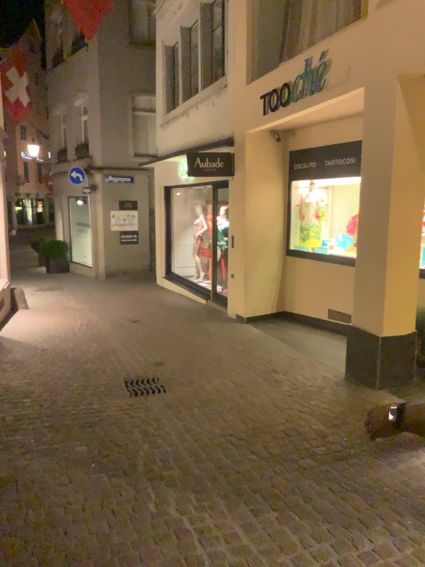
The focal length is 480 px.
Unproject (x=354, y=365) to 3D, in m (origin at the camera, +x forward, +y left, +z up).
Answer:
(4.52, -1.36, -0.84)

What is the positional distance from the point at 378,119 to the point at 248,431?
9.25 feet

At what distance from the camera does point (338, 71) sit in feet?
14.8

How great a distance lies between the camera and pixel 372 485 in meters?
2.78

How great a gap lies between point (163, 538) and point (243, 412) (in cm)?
164

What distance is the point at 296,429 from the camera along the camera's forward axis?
354cm

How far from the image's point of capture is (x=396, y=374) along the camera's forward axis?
4.32 metres

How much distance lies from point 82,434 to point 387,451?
2.16 metres

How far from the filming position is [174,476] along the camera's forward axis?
293cm

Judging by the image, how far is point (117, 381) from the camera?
473 cm

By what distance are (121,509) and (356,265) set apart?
118 inches

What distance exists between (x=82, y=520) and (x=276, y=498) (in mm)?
1067

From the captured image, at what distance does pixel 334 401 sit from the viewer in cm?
407

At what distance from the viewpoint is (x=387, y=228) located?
160 inches

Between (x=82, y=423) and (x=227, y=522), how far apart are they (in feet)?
5.44

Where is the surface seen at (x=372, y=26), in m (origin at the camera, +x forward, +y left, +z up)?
(4.12, -1.39, 2.17)

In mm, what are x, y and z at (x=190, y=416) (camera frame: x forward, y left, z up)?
(3850, 172, -1126)

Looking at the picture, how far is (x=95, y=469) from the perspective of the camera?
9.83 feet
